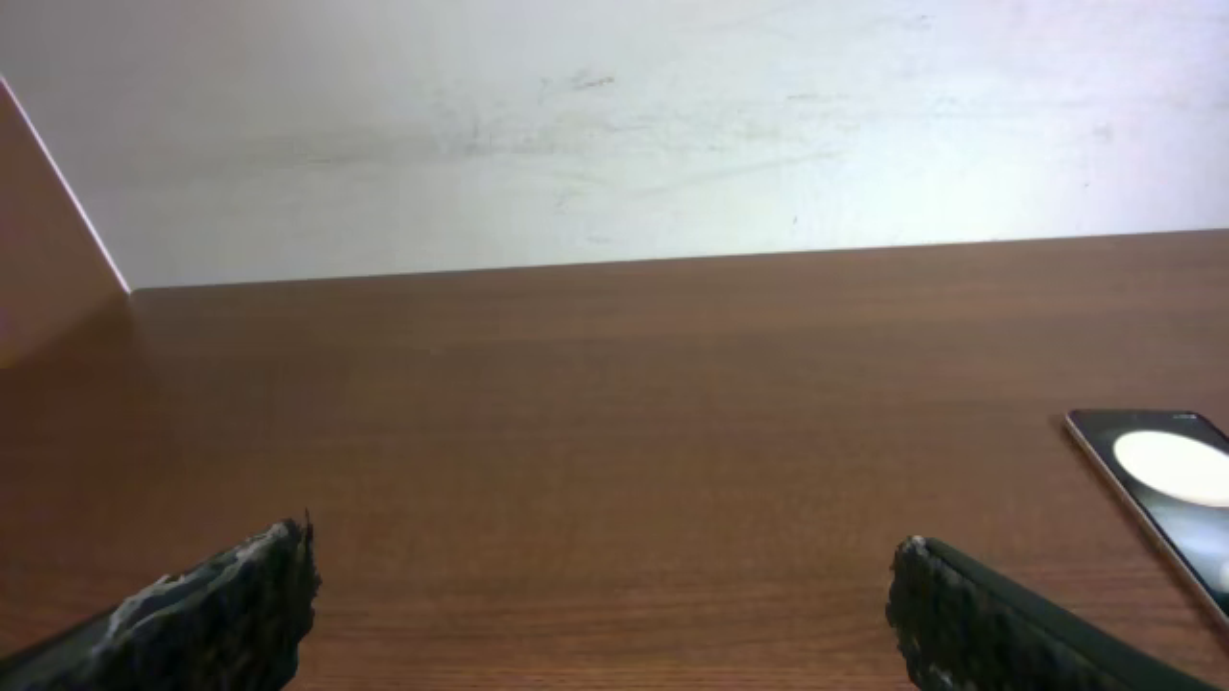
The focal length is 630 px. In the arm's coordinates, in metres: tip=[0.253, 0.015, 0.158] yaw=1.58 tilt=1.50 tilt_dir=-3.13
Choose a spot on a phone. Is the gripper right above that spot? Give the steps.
Phone: at (1158, 450)
Where the gripper would land: below the image
Gap right in the image ≈ 0.283 m
Gap up in the image ≈ 0.198 m
Image right, in the arm's axes = (cos(yaw), sin(yaw)) = (cos(1.58), sin(1.58)) = (-0.009, 1.000)
Image up, in the arm's axes = (-sin(yaw), cos(yaw)) = (-1.000, -0.009)
Move = gap right · image right + gap up · image up = 0.283 · (-0.009, 1.000) + 0.198 · (-1.000, -0.009) = (-0.201, 0.281) m
New position = tip + move = (0.253, 0.015) + (-0.201, 0.281) = (0.052, 0.296) m
Length of the move = √((-0.201)² + 0.281²) = 0.345 m
Lined up (within 0.02 m)? 0.345 ≥ 0.02, so no
